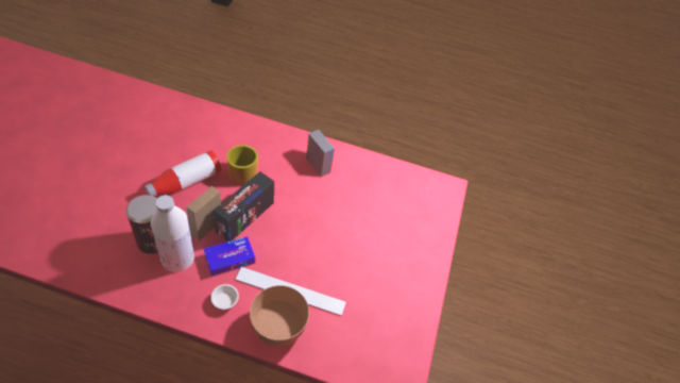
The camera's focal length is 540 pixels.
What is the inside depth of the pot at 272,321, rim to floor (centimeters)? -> 5.0
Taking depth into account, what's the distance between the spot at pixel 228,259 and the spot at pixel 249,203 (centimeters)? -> 12.1
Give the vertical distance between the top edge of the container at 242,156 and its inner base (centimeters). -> 6.5
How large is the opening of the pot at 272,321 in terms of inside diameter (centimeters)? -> 10.8
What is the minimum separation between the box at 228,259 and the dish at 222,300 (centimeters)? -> 3.6
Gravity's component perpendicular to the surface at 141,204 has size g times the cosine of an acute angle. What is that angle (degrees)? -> 0
